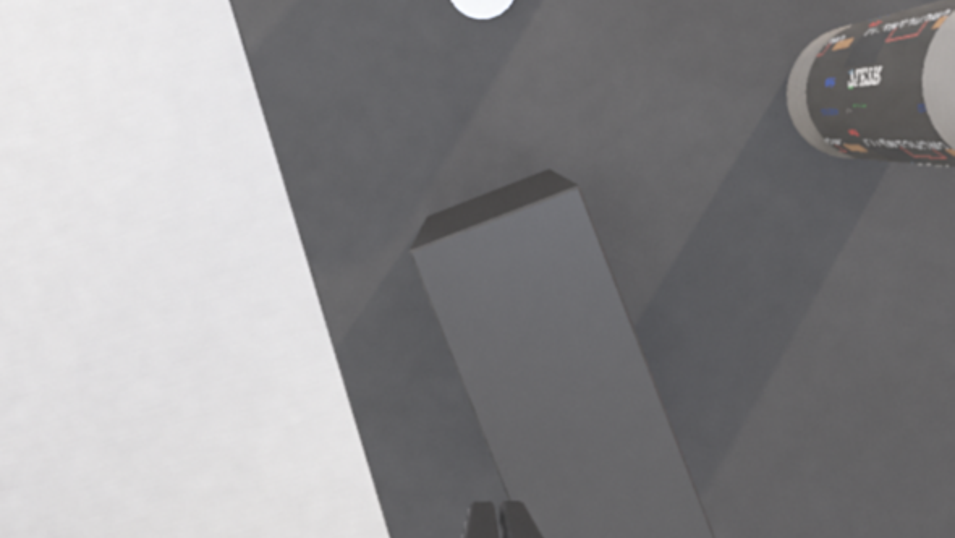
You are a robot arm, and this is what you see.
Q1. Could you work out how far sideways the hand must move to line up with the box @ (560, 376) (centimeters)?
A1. right by 2.2 centimeters

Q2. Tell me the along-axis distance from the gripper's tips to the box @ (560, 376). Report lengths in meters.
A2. 0.057 meters

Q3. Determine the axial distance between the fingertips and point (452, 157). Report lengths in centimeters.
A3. 13.6 centimeters

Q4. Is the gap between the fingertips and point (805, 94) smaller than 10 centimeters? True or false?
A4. false

